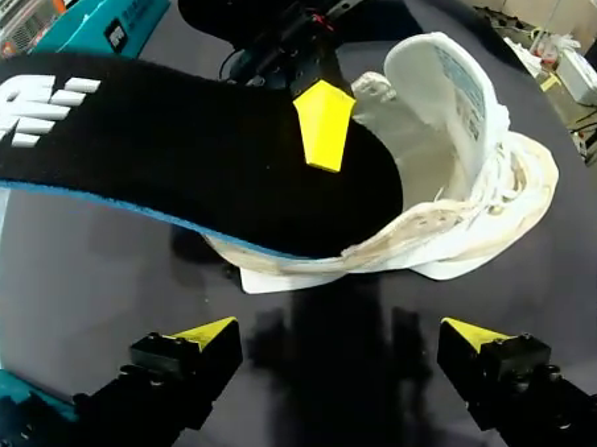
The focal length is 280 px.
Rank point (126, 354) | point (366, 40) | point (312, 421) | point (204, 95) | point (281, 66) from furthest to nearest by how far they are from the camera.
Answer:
point (366, 40) → point (126, 354) → point (312, 421) → point (281, 66) → point (204, 95)

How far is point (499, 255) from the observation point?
0.199 metres

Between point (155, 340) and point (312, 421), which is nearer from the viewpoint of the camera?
point (155, 340)

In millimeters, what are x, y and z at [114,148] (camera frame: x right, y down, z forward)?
(-60, -23, 73)

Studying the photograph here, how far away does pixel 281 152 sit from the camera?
0.376 feet

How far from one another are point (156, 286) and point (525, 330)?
0.334 meters

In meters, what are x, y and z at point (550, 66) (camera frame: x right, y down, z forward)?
(1.822, -1.200, 1.182)

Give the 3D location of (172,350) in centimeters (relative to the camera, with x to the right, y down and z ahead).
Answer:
(-3.7, 3.5, 6.8)

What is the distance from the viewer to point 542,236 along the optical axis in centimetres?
19.6

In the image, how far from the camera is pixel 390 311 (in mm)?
199

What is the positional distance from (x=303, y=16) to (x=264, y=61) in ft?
0.134

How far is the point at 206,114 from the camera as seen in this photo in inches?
3.75

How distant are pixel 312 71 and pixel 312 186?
58 millimetres

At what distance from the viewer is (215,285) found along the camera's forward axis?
0.224 m

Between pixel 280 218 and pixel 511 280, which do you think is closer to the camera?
pixel 280 218

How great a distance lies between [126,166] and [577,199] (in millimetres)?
393

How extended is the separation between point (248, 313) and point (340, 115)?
162mm

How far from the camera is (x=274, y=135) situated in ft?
0.373

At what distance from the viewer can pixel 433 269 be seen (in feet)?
0.626

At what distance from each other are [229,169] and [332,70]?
0.074m

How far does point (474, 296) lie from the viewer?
0.192m

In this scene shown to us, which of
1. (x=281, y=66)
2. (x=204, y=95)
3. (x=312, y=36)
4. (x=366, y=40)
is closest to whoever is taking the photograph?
(x=204, y=95)

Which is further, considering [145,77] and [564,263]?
[564,263]
